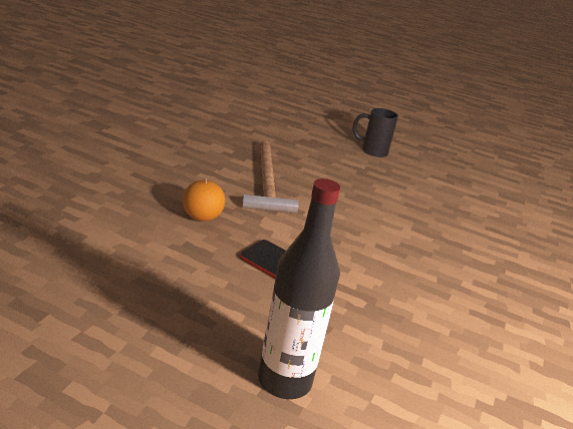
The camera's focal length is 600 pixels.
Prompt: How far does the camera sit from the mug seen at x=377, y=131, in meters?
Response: 1.47 m.

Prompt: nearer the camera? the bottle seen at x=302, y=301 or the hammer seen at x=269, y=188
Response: The bottle.

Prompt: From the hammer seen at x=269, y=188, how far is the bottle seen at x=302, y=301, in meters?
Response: 0.54 m.

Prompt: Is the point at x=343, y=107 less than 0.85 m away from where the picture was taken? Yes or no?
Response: No.

